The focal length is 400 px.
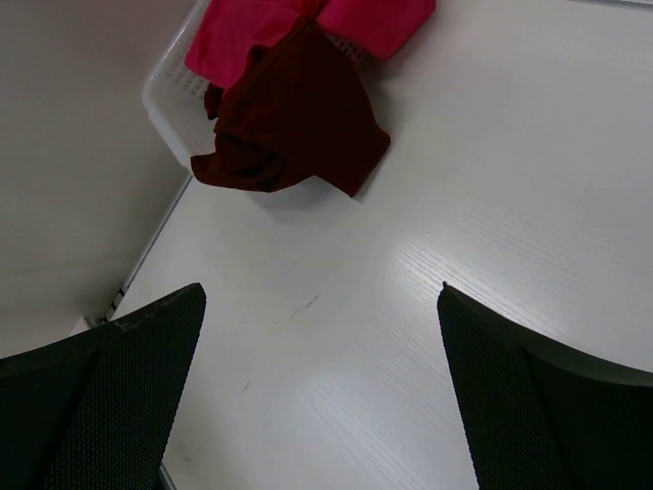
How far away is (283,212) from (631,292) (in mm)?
368

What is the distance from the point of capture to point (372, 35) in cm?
42.3

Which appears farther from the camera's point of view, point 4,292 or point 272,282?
point 4,292

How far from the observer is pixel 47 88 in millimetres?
506

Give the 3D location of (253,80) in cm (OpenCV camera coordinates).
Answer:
(-7.9, -15.6, 38.5)

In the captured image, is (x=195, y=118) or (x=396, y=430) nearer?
(x=396, y=430)

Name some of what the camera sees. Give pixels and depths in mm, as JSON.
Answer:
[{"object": "maroon t-shirt", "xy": [291, 117], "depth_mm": 385}, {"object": "basket", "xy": [168, 97], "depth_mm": 577}]

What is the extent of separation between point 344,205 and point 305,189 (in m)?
0.065

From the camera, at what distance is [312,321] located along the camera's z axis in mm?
447

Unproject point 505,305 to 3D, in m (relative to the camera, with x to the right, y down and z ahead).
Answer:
(0.148, 0.055, 0.347)

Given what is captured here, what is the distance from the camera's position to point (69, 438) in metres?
0.075

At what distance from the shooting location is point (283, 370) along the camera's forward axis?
1.485 ft

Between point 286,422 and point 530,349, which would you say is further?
point 286,422

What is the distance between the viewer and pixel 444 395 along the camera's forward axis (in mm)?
355

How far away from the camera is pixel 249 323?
1.630ft

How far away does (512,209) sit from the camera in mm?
364

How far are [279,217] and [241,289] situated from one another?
0.343 ft

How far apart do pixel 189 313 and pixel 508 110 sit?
0.370m
